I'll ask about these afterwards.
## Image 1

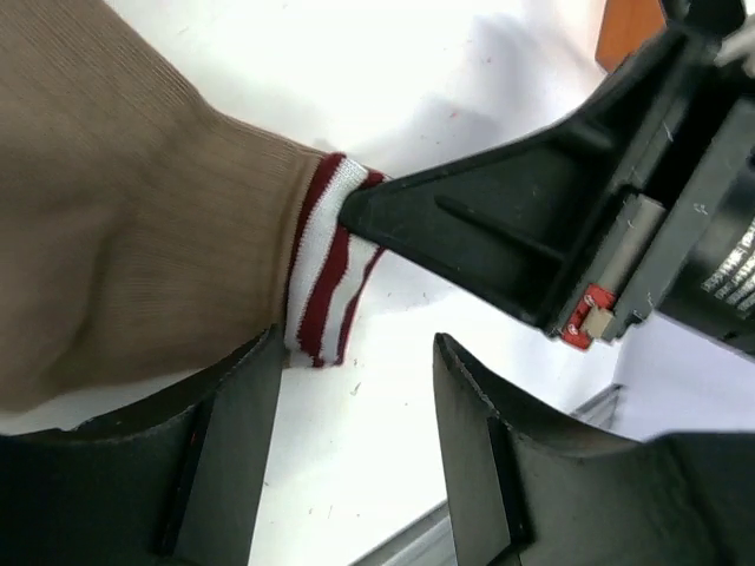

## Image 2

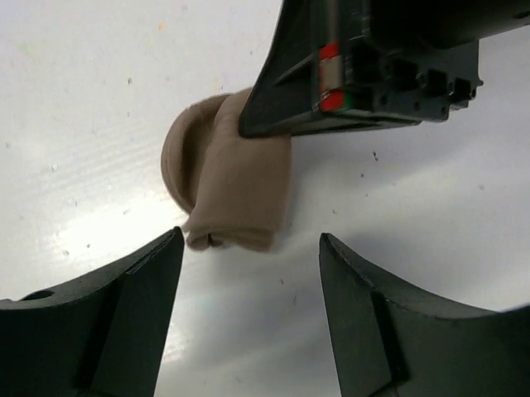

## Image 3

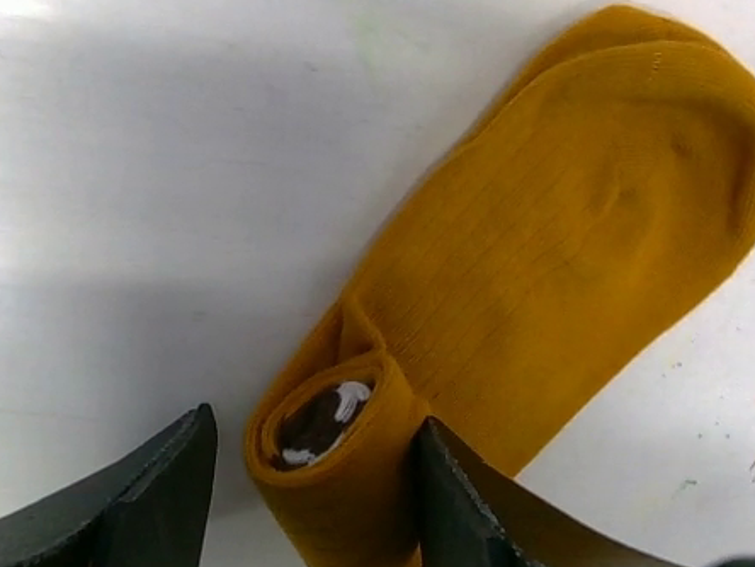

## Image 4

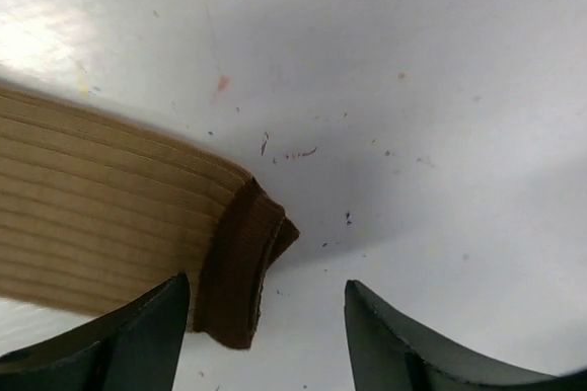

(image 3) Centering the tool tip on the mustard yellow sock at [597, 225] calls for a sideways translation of 2.7 inches right.
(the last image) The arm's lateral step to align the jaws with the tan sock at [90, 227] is 2.6 inches left.
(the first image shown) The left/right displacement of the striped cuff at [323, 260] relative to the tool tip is 0.5 inches left.
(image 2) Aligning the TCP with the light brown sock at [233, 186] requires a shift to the left.
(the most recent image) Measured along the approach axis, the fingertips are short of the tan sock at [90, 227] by 0.7 inches.
